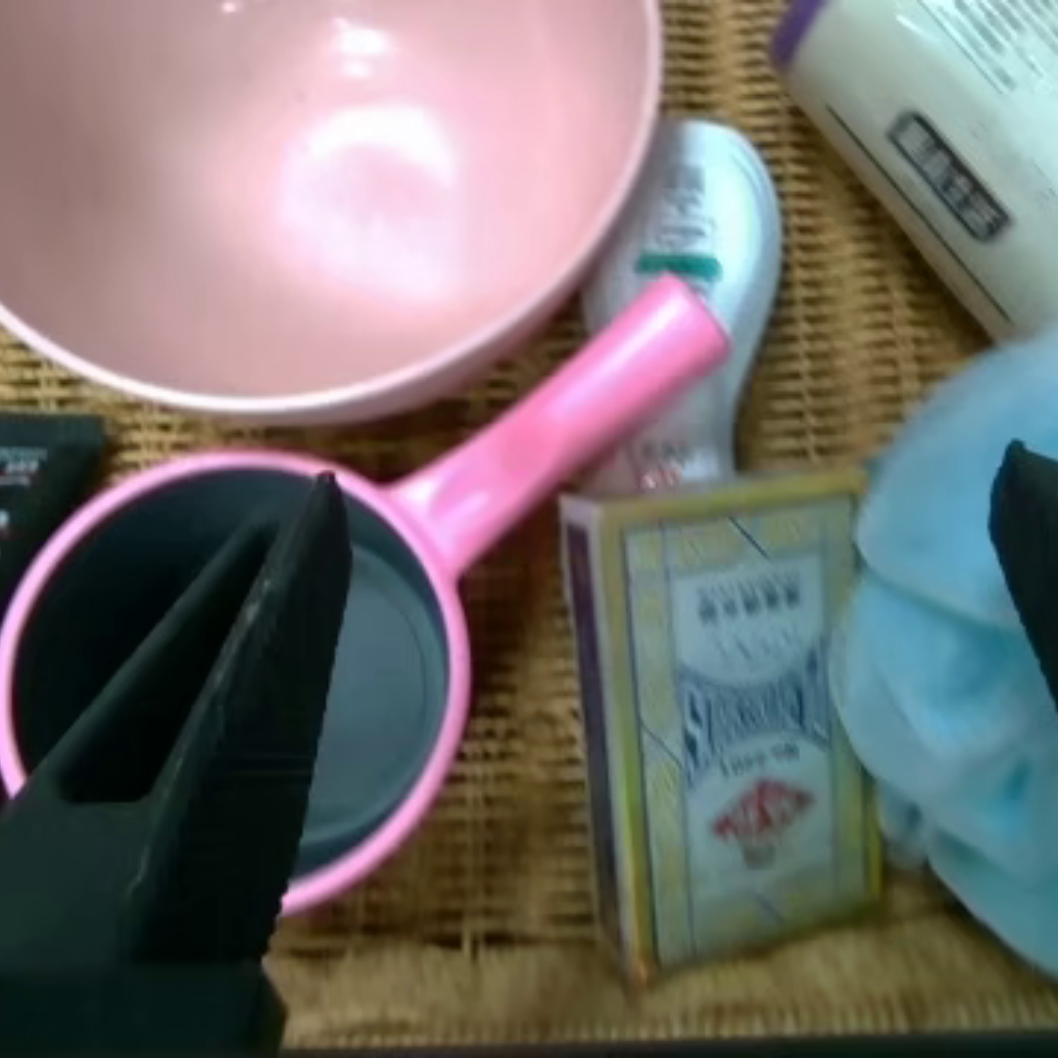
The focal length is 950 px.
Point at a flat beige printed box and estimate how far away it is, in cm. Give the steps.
Pixel: (745, 721)
Edges: (709, 487), (752, 947)
Size in pixels = √((752 − 709)² + (947 − 487)²) = 462 px
Physical size ≈ 9.3 cm
Distance from the camera = focal length × physical size / size in pixels = 950 × 9.3 / 462 = 19.1 cm
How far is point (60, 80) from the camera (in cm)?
21.3
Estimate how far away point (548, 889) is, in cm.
22.4
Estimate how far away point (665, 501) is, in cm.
17.5
